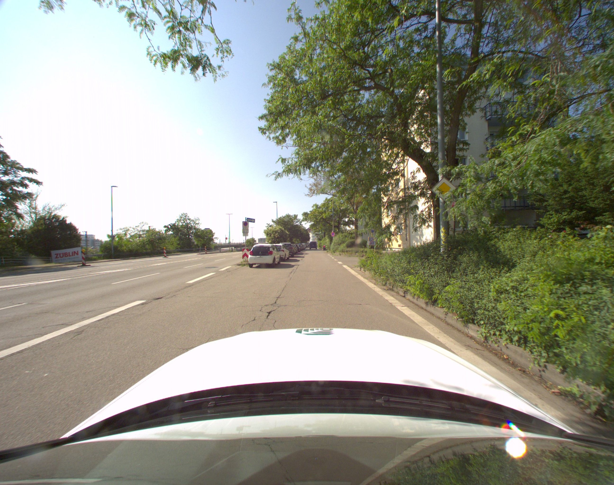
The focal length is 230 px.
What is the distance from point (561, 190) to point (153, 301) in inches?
956

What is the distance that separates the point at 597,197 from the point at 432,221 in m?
9.51

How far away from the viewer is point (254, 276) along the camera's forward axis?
10.7m

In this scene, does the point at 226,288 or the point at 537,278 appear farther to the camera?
the point at 226,288

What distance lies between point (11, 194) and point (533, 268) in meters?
36.1

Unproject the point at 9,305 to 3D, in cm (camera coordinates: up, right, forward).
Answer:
(-167, -795, 605)

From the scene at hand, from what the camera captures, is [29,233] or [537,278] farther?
[29,233]

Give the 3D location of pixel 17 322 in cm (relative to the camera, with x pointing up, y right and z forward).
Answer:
(-164, -600, 469)

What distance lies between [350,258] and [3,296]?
2024 centimetres

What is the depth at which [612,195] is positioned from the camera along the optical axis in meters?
13.4

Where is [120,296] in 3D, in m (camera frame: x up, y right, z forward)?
(-1.64, -5.74, 6.91)

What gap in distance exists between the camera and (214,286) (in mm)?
8249

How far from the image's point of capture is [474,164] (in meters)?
2.85

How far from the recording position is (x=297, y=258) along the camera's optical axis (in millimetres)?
22222

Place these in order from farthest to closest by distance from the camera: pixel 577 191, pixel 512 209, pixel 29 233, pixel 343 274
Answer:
pixel 29 233 > pixel 512 209 > pixel 577 191 > pixel 343 274

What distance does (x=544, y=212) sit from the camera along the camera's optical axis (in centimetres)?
2165

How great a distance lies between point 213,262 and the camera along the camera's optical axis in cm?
1980

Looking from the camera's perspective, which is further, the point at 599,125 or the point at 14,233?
the point at 14,233

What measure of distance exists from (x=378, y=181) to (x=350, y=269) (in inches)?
241

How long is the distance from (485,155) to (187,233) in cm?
6915

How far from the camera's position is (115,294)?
24.2 ft

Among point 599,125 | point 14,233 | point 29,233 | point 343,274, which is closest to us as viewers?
point 599,125

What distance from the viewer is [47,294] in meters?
7.47
